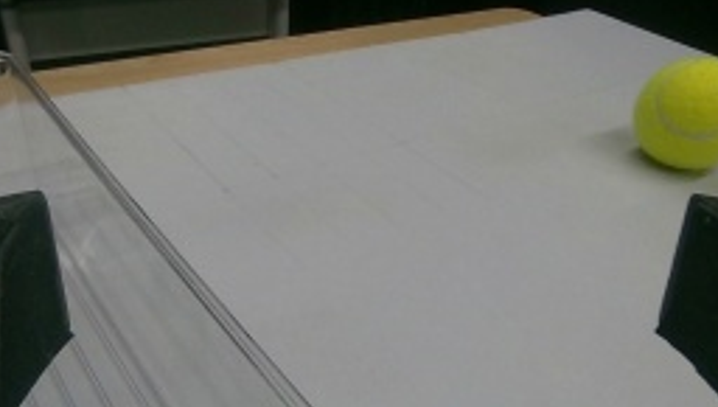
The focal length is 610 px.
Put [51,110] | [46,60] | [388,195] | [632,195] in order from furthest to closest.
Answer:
[46,60], [632,195], [388,195], [51,110]

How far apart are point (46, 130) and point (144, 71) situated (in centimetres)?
25.0

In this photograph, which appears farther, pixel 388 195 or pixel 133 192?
pixel 388 195

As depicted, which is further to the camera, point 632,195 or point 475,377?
point 632,195

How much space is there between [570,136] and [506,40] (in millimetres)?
198

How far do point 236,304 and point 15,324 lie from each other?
7.04 inches

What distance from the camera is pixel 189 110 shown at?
39.3 cm

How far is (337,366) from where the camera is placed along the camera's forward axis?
0.223 meters

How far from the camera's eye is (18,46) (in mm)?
1445

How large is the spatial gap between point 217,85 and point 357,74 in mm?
109

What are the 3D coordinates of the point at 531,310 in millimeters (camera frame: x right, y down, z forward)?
(74, 46, 263)

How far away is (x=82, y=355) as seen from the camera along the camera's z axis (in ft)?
0.696

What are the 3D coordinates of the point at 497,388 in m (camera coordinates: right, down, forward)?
(0.051, 0.069, 0.222)

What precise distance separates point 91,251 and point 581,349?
0.208m

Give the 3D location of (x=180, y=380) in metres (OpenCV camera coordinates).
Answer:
(-0.063, 0.063, 0.209)

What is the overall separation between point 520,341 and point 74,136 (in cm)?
18.3

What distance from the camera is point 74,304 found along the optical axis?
0.765 feet

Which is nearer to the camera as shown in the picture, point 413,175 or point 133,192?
point 133,192

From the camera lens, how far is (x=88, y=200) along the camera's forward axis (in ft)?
0.827

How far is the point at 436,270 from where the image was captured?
0.279m

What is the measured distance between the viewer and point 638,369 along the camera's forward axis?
239 mm

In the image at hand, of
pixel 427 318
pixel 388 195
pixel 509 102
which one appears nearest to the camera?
pixel 427 318

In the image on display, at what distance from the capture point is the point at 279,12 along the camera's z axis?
1769mm
